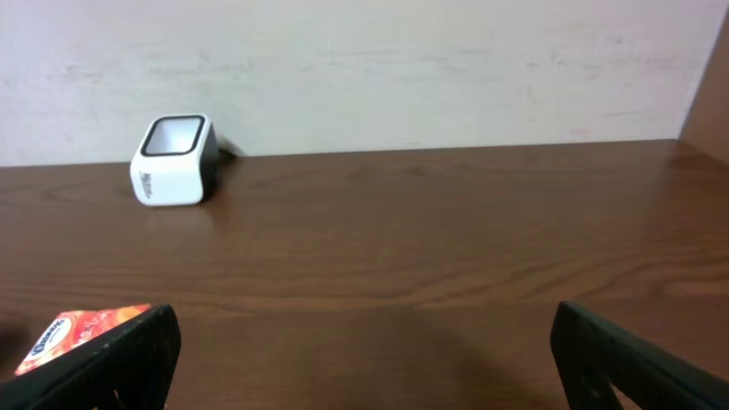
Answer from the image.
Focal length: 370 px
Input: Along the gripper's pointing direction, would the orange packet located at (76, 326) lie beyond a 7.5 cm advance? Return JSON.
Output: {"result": true}
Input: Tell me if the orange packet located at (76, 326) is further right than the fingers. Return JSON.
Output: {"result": false}
